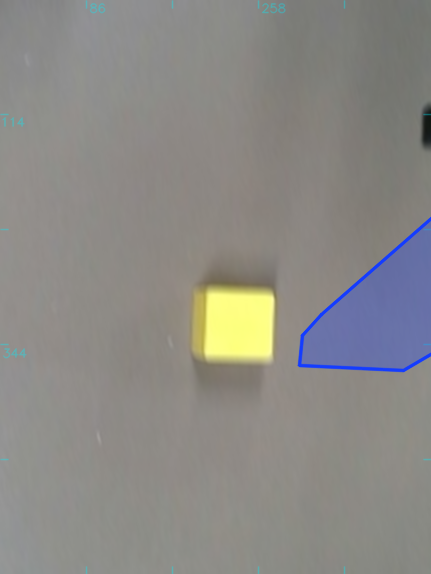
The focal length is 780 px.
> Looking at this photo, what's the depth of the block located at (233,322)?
about 55.4 centimeters
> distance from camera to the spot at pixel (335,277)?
about 62.9 centimeters
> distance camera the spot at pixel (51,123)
about 57.7 centimeters
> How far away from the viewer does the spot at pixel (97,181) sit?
about 58.5 centimeters
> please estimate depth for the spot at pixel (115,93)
about 58.9 centimeters
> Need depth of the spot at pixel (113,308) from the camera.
about 58.6 centimeters
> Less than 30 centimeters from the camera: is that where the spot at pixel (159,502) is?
no
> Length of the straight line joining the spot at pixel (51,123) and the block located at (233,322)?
about 20.1 centimeters
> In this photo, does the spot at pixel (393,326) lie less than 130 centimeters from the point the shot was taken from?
yes
